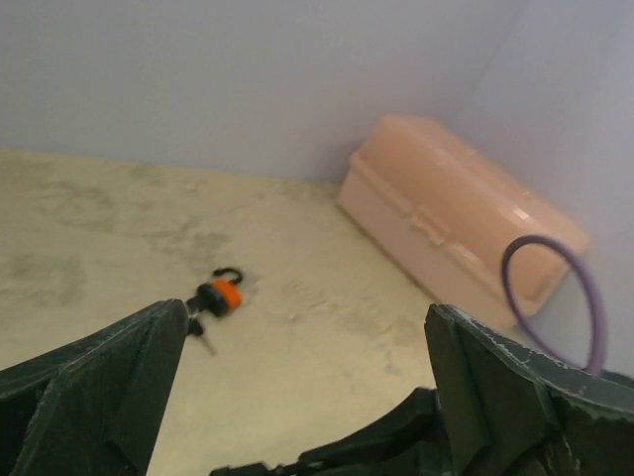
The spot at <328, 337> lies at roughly 59.1 centimeters from the camera.
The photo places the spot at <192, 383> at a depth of 45.6 centimeters.
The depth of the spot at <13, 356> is 40.1 centimeters.
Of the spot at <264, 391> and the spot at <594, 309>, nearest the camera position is the spot at <264, 391>.
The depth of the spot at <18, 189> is 55.8 centimeters.
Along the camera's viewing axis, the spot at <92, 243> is 54.3 centimeters out.
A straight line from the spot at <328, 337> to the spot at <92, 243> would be 33.0 centimeters long.
